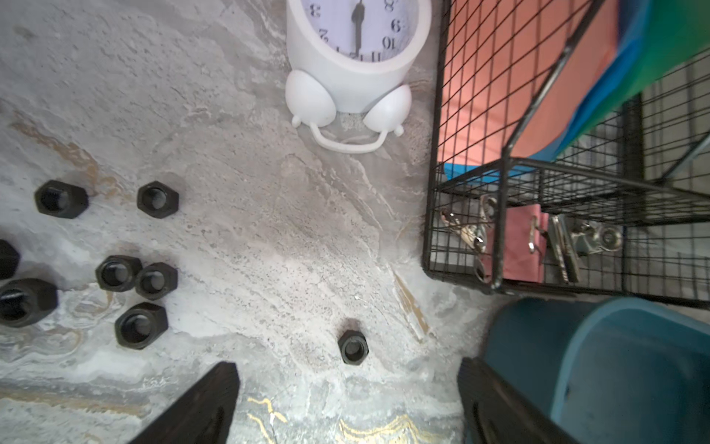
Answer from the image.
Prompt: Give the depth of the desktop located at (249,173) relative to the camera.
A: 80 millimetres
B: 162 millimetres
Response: B

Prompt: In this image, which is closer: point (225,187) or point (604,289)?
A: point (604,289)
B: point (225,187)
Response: B

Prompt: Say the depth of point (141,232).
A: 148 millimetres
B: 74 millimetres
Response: A

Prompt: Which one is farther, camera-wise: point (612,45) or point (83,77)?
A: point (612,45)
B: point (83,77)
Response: B

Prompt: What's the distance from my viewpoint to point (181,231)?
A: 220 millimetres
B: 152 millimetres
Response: B

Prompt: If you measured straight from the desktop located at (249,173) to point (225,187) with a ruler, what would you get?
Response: 17 millimetres

